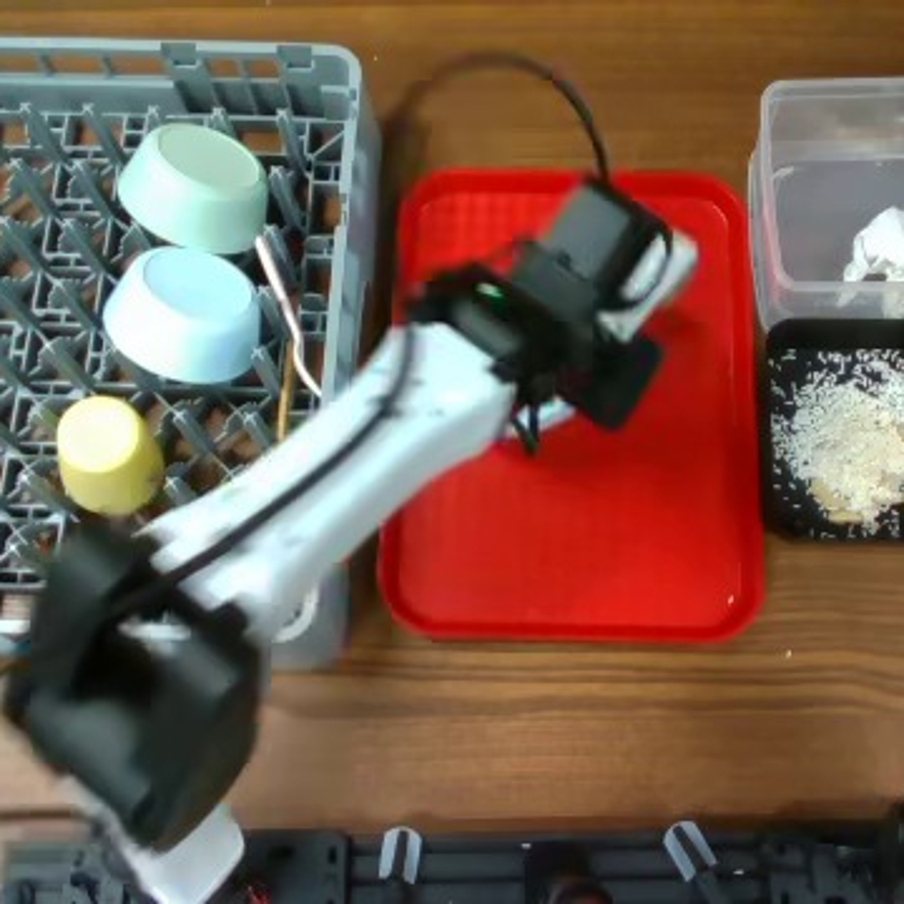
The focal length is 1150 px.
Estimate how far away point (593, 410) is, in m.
0.73
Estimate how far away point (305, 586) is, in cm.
46.7
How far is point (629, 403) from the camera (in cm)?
71.9
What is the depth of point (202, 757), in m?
0.43
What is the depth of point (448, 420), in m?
0.52
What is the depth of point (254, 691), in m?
0.43
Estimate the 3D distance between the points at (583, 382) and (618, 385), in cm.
4.7
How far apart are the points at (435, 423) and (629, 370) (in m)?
0.24
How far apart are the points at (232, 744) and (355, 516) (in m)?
0.10
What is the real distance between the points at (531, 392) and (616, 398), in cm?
16.5
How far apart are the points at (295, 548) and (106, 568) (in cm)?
7.1
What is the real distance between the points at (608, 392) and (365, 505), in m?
0.28
